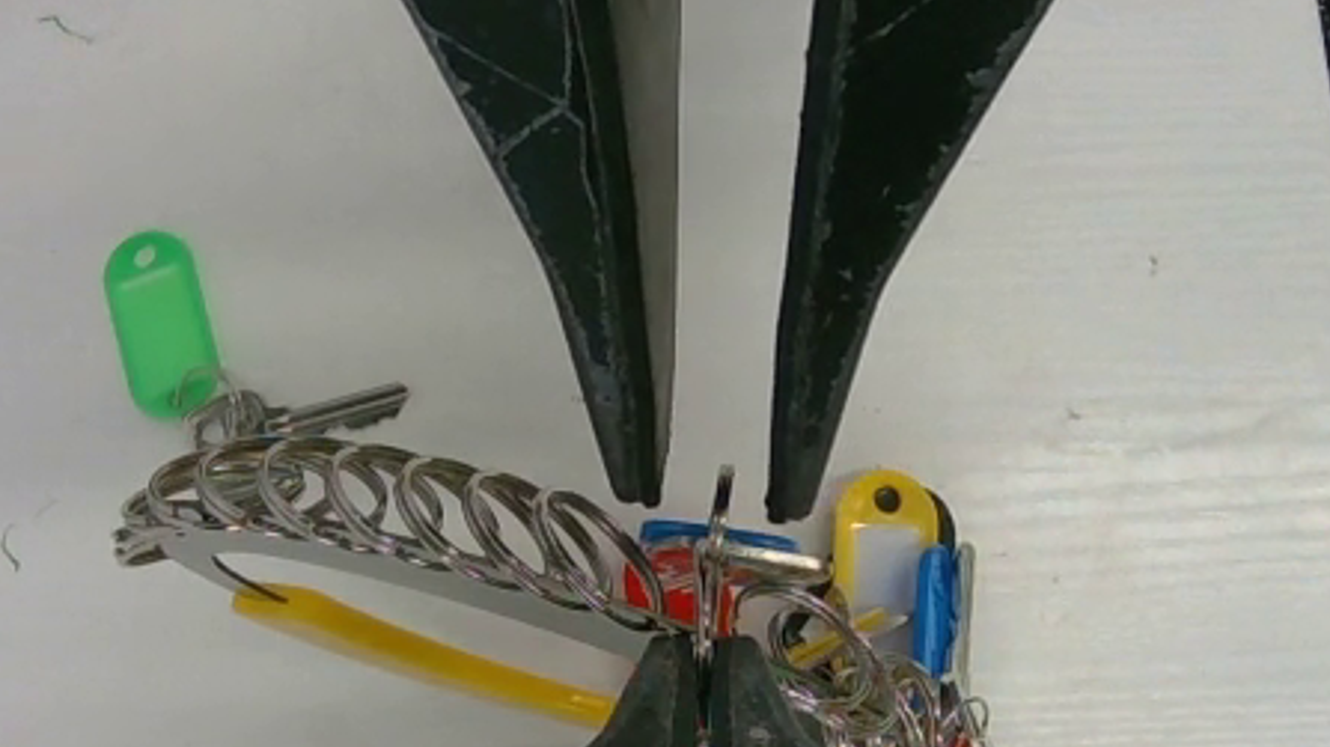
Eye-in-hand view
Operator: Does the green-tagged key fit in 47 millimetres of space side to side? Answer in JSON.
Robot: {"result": true}
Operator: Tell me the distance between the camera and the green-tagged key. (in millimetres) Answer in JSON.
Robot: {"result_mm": 271}
